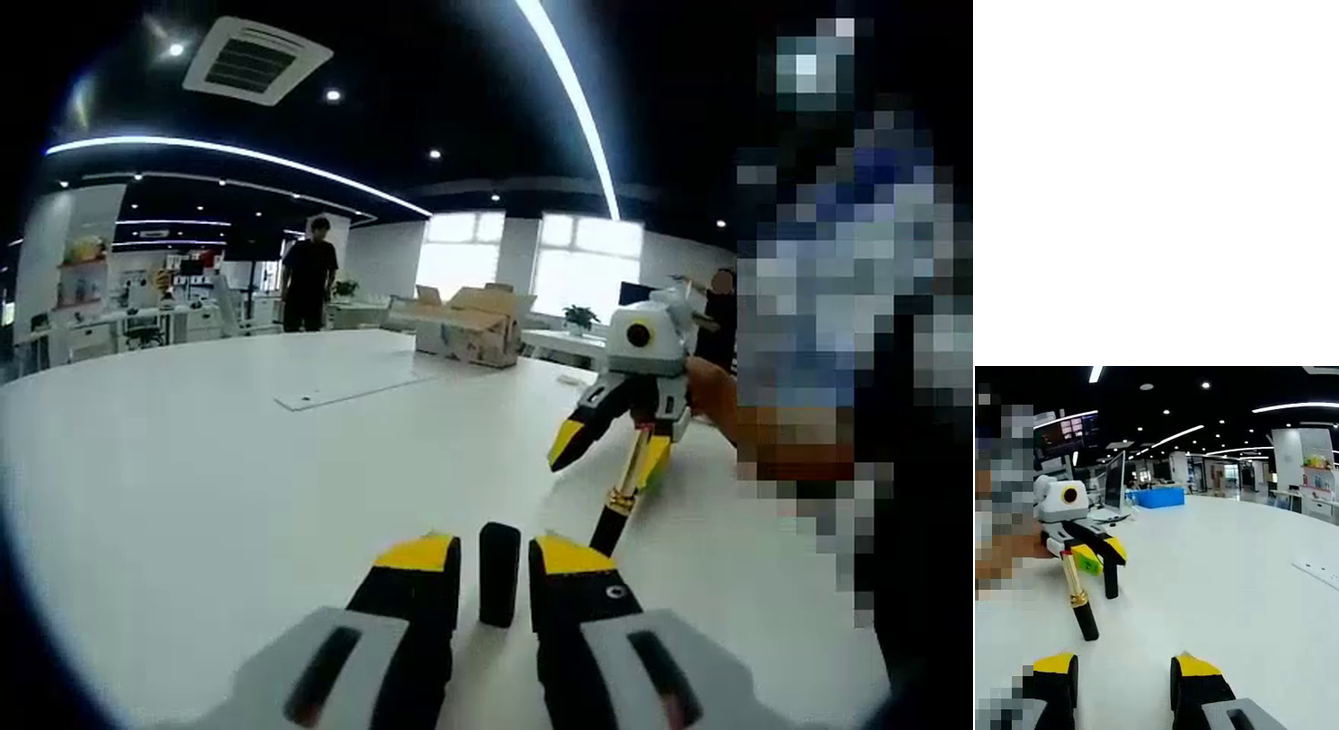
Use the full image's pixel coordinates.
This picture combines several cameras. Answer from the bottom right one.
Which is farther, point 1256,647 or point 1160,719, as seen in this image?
point 1256,647

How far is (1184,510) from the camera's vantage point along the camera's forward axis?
81.6 cm

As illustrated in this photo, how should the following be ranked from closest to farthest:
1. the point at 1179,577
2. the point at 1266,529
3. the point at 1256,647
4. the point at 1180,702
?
the point at 1180,702 → the point at 1256,647 → the point at 1179,577 → the point at 1266,529

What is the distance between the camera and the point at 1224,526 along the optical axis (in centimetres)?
52.5

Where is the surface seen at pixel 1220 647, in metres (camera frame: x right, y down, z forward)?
(0.058, 0.085, 0.143)

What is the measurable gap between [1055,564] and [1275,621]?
38.9 cm

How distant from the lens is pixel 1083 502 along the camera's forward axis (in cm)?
28.8

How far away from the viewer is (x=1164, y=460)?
5.458 metres

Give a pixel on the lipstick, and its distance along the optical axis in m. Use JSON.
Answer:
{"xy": [1080, 598], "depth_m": 0.143}

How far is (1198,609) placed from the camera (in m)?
0.196

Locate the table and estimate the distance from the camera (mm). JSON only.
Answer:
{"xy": [1252, 602], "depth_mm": 199}

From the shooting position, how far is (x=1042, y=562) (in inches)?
14.34

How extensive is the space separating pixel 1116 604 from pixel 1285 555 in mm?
329

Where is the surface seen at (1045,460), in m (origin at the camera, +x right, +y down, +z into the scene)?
(-0.932, -0.809, 1.325)

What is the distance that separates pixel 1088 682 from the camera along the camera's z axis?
0.113m

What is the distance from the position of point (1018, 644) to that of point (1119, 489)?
64.4 centimetres

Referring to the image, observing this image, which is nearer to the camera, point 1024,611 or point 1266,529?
point 1024,611

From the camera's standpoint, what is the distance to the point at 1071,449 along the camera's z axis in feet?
4.471

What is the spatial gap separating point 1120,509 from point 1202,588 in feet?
1.745
